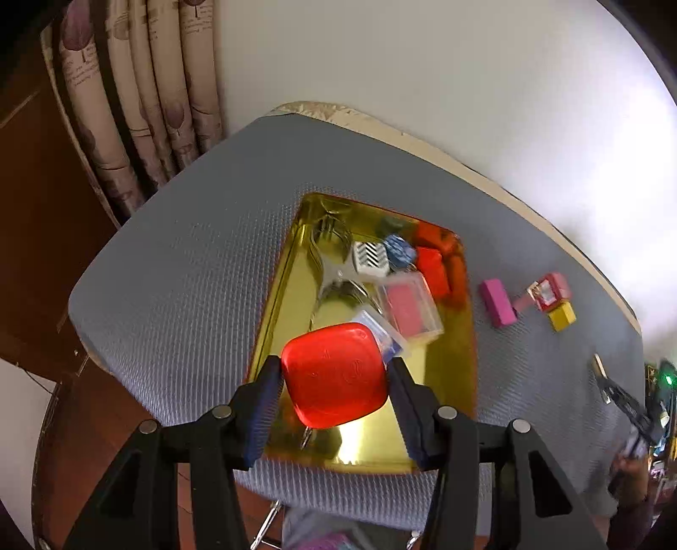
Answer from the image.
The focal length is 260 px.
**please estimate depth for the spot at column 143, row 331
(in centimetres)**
about 20.9 cm

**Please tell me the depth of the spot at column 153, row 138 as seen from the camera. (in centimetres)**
about 45.4 cm

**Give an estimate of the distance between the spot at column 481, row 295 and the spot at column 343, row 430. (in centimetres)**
about 22.5 cm

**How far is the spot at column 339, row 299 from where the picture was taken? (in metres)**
about 0.250 m

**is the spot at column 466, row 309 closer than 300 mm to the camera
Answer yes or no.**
yes

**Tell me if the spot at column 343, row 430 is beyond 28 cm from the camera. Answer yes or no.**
no

